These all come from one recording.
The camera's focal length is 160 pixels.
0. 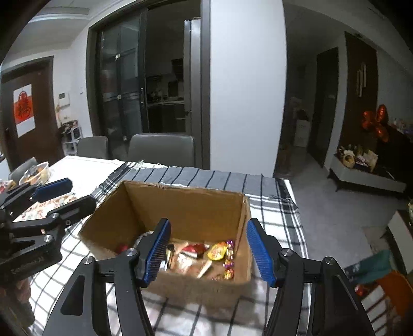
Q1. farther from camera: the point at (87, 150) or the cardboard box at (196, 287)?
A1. the point at (87, 150)

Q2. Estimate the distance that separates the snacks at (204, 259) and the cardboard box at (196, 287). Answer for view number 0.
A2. approximately 14.4 cm

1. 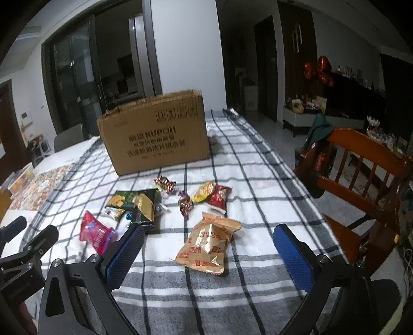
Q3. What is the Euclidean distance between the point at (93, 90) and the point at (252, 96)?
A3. approximately 310.9 cm

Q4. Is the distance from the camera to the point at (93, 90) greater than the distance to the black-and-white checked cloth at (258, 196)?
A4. yes

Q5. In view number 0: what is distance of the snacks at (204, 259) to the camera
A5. approximately 28.6 cm

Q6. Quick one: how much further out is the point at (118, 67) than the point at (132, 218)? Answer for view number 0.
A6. approximately 92.8 cm

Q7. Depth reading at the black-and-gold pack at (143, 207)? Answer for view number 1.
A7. approximately 23.1 cm

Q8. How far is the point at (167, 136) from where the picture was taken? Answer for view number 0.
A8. approximately 69.8 cm

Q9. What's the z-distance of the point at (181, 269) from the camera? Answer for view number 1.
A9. approximately 17.2 cm

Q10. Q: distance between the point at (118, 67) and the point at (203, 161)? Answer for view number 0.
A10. approximately 145.0 cm

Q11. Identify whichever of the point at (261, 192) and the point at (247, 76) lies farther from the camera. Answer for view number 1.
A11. the point at (247, 76)

